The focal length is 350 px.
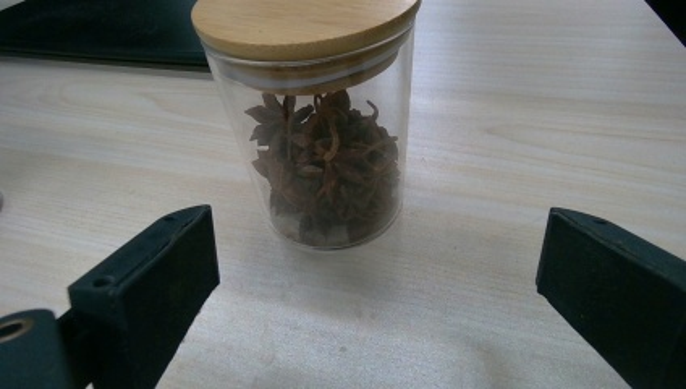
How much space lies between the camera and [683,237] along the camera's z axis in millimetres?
136

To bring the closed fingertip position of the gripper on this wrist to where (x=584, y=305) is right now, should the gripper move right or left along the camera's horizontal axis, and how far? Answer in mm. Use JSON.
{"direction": "right", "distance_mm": 45}

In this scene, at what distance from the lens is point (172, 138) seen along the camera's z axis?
0.206 meters

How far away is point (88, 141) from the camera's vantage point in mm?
212

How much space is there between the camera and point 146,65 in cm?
27.6

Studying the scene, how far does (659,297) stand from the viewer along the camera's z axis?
6.1 cm

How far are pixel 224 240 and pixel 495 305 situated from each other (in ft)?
0.364

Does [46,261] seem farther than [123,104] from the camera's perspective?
No

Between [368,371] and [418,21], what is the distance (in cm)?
28.0

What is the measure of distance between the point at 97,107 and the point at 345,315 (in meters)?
0.226

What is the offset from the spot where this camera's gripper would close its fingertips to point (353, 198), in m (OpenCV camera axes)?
(-0.005, -0.005, 0.014)

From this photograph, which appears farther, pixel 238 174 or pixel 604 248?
pixel 238 174

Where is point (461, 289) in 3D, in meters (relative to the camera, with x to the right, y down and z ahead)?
(0.044, 0.035, 0.129)

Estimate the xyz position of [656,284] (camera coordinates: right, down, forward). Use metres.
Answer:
(0.055, 0.016, 0.061)

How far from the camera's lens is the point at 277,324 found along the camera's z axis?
12.5 centimetres

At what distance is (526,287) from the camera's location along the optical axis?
127 mm

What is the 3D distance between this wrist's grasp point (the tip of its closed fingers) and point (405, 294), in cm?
3.8

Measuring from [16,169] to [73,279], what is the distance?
0.105m

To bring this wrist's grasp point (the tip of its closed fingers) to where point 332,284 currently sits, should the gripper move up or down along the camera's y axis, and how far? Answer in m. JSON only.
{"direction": "down", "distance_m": 0.028}

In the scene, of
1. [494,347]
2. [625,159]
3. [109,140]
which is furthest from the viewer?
[109,140]

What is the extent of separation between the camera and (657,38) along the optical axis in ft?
0.800

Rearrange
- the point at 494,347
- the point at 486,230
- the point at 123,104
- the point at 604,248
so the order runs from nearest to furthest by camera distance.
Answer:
the point at 604,248
the point at 494,347
the point at 486,230
the point at 123,104

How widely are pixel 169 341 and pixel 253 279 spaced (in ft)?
0.230

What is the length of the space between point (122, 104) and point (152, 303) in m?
0.226

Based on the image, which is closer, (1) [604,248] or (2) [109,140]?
(1) [604,248]

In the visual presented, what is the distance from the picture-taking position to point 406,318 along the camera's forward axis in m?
0.123

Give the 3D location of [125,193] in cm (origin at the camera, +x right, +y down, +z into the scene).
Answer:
(-11.0, 0.0, 17.7)
